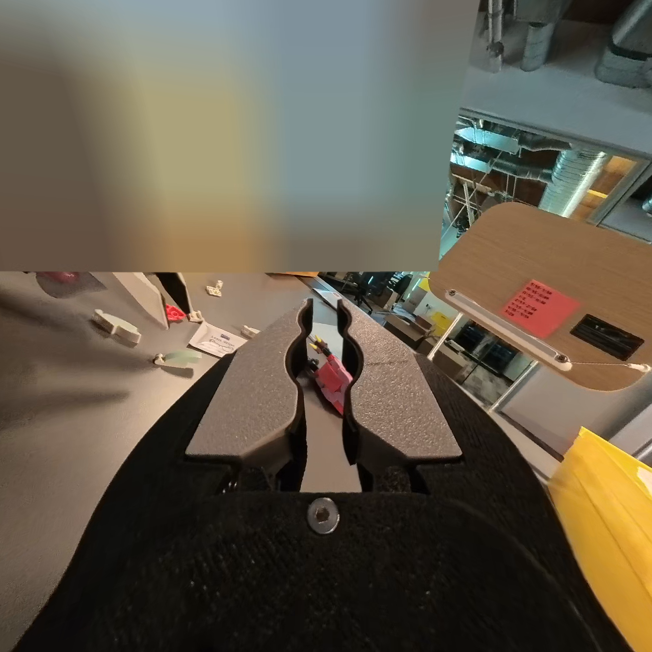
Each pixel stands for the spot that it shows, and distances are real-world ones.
Distance between pixel [202, 389] and pixel [236, 341] please
A rough figure will do. Answer: 9 in
So which is further, pixel [219, 463] or pixel [317, 280]? Answer: pixel [317, 280]
pixel [235, 468] further from lens than pixel [1, 547]
Reply YES or NO. Answer: NO
